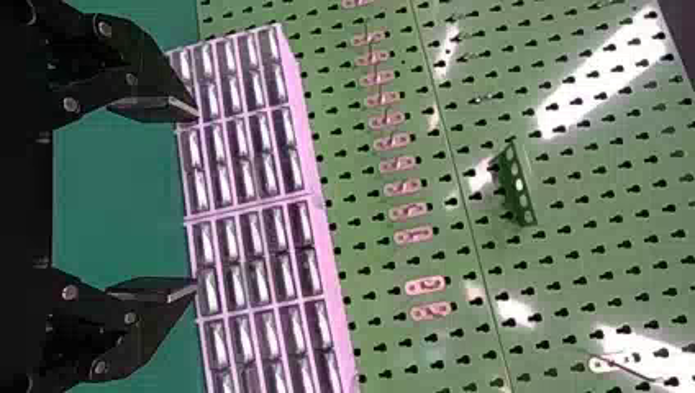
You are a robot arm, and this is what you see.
depth of the point at <235, 53>: 64.3 centimetres
depth of the point at <253, 326>: 55.4 centimetres
depth of the point at <377, 272>: 70.4 centimetres
depth of the point at <492, 45>: 75.8 centimetres
